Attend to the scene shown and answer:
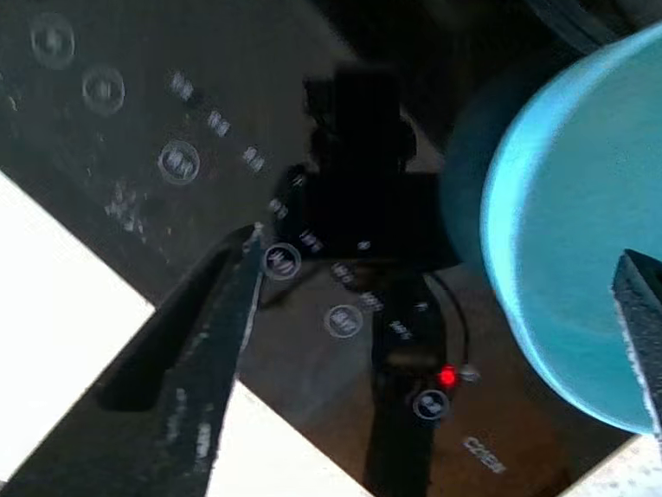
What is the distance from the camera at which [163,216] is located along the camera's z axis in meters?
0.20

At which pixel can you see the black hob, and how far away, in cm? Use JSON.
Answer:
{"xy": [369, 320], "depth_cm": 20.9}

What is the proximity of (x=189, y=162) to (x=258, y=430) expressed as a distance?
107 mm

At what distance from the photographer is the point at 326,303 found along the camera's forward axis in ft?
0.68

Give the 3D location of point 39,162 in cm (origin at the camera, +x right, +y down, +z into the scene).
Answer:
(-9.7, -2.9, 20.0)

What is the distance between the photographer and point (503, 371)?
21.3 cm

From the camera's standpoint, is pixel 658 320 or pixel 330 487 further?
pixel 330 487

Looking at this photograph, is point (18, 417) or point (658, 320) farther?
point (18, 417)

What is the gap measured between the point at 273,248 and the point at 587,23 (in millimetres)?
131

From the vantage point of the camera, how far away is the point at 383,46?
18.7cm

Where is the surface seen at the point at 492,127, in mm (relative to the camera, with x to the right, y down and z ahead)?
(57, -42, 192)

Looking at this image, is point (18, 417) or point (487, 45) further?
point (18, 417)

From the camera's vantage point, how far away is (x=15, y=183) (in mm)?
203

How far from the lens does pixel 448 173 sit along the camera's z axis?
0.20 m

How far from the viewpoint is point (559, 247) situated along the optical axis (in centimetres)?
19.4

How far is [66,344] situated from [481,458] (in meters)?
0.17

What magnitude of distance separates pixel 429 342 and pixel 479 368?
0.076 ft

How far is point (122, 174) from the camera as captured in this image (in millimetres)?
199
